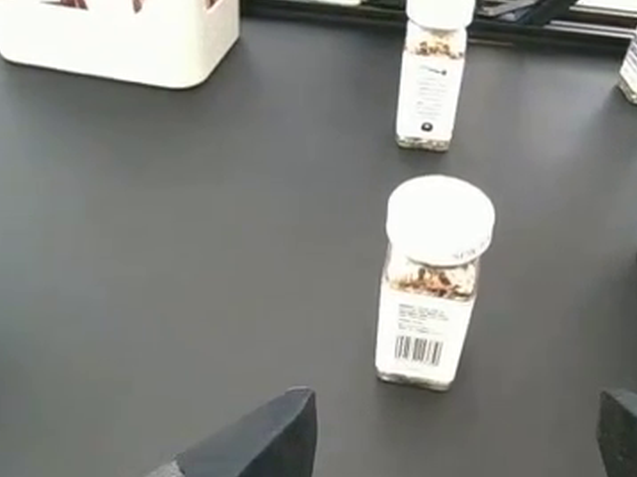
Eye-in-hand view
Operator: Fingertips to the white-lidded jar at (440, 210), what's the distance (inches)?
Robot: 5.9 inches
